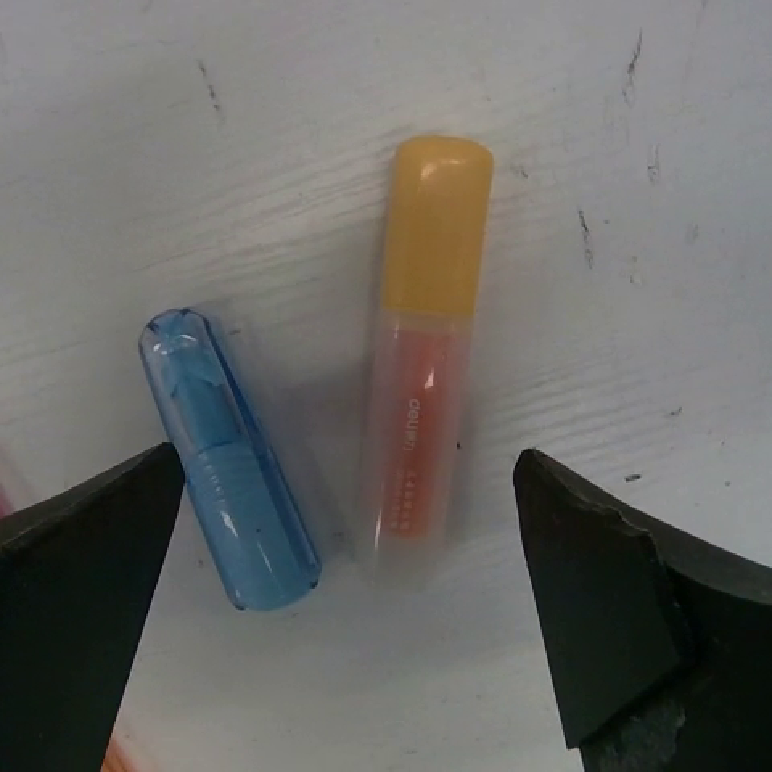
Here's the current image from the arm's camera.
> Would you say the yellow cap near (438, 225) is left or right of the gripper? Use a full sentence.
For alignment with the yellow cap near (438, 225), the direction of travel is right.
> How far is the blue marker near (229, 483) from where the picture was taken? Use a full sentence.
From the viewpoint of this photo, the blue marker near (229, 483) is 166 millimetres away.
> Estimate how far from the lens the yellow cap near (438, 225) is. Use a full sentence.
The depth of the yellow cap near (438, 225) is 149 millimetres.
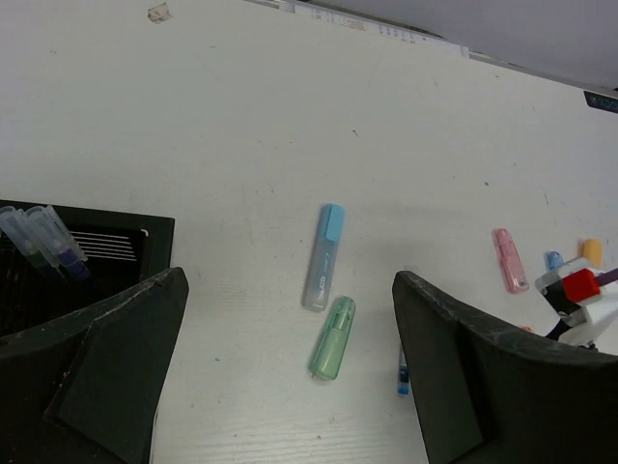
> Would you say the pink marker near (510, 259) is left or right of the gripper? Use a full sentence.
For alignment with the pink marker near (510, 259), the direction of travel is right.
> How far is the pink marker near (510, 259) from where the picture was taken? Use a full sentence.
From the viewpoint of this photo, the pink marker near (510, 259) is 487 millimetres away.
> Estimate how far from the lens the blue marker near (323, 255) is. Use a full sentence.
The depth of the blue marker near (323, 255) is 400 millimetres.
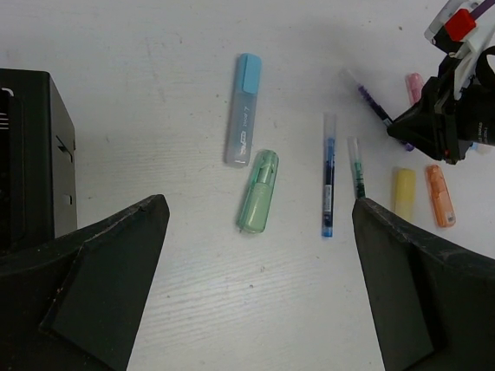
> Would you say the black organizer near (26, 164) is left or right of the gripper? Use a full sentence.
For alignment with the black organizer near (26, 164), the direction of travel is left.
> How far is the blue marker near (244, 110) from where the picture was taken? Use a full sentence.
From the viewpoint of this photo, the blue marker near (244, 110) is 341 millimetres away.
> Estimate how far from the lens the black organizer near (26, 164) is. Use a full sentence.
The depth of the black organizer near (26, 164) is 160 millimetres.
